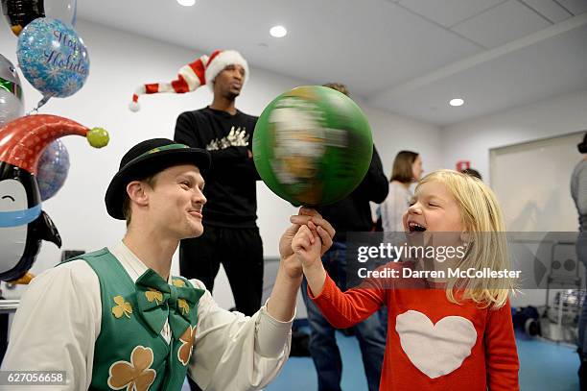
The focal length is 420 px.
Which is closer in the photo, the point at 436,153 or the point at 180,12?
the point at 180,12

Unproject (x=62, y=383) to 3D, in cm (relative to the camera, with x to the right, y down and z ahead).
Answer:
(-39, 32, 72)

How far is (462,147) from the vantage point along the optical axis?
21.8 ft

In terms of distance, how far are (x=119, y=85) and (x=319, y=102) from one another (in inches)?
134

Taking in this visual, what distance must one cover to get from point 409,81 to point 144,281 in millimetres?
4959

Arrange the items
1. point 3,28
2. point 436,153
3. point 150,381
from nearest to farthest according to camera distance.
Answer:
1. point 150,381
2. point 3,28
3. point 436,153

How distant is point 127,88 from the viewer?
3801mm

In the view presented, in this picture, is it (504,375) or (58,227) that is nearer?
(504,375)

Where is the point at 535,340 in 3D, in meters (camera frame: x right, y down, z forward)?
(2.34, 1.40, 4.06)

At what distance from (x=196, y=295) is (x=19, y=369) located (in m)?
0.39

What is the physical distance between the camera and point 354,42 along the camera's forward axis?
416 centimetres

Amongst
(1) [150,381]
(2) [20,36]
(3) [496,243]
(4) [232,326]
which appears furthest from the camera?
(2) [20,36]

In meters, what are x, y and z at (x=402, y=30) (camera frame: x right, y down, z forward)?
(1.01, -1.54, 3.92)

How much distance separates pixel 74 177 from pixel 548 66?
16.2 ft

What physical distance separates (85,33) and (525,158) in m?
5.70

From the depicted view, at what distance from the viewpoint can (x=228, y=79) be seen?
200cm

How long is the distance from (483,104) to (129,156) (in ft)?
19.2

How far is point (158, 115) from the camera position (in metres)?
3.96

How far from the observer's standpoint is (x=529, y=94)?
5539mm

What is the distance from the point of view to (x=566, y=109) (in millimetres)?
5500

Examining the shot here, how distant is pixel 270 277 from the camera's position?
4.51 m

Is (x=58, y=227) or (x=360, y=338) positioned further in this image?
(x=58, y=227)

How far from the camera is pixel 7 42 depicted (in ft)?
10.8
